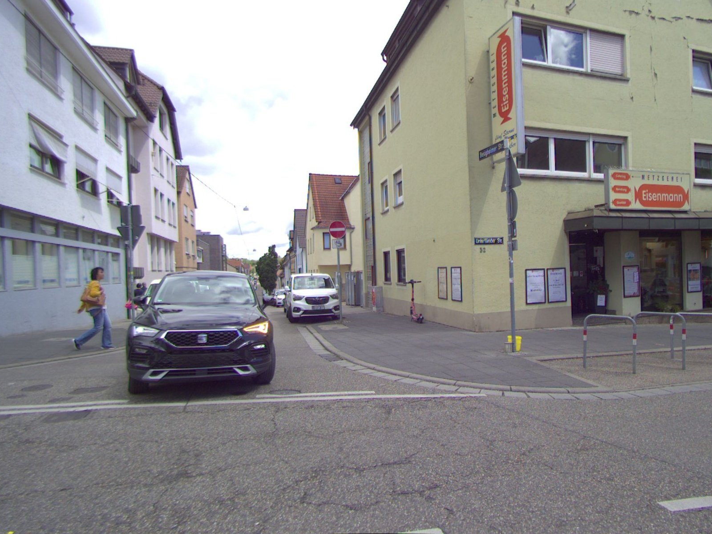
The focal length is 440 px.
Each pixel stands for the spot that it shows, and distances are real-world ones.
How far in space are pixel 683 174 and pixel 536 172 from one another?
14.5 feet

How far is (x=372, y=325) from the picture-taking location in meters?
11.7

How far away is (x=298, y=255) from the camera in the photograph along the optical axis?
56216 mm

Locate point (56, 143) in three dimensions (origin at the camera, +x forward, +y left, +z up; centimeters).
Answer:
(1450, 940, 373)

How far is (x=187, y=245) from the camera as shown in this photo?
41.9 m

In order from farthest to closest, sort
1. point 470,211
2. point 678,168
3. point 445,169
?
point 678,168 → point 445,169 → point 470,211

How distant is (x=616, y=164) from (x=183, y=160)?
1546 inches

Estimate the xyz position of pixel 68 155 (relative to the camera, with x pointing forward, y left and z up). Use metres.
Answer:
(15.62, 9.73, 3.66)

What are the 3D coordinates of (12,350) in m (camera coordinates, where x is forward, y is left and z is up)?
(8.29, 6.14, -1.45)

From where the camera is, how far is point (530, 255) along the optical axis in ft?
36.6

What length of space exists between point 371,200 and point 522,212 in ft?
30.8

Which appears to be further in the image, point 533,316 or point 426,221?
point 426,221

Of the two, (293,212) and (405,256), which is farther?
(293,212)

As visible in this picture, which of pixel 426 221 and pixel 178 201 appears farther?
pixel 178 201

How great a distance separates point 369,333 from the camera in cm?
1014

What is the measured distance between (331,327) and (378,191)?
8.19 meters

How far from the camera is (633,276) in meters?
12.3

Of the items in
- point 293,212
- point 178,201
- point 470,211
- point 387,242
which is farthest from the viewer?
point 293,212

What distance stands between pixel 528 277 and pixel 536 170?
270 cm

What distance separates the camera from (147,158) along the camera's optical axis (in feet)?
87.8

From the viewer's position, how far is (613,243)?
40.3 ft

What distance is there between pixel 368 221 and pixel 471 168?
1073 centimetres

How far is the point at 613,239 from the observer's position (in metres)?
12.3
